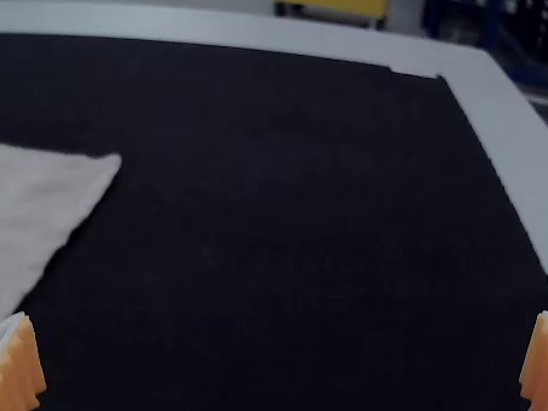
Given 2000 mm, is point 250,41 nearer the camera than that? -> Yes
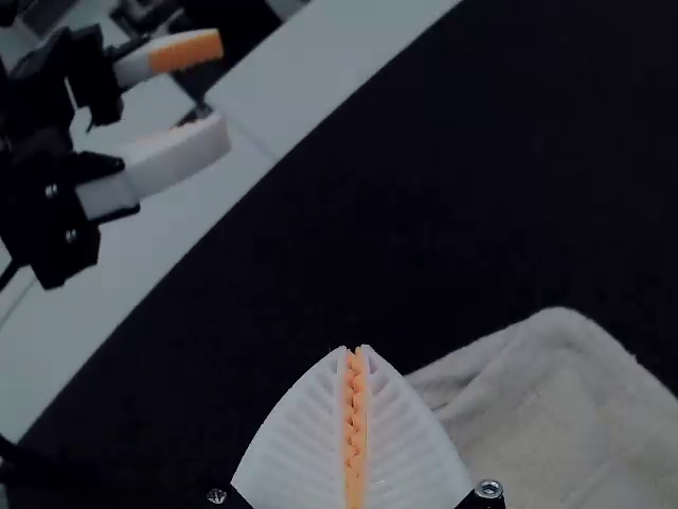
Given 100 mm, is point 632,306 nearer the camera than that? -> No
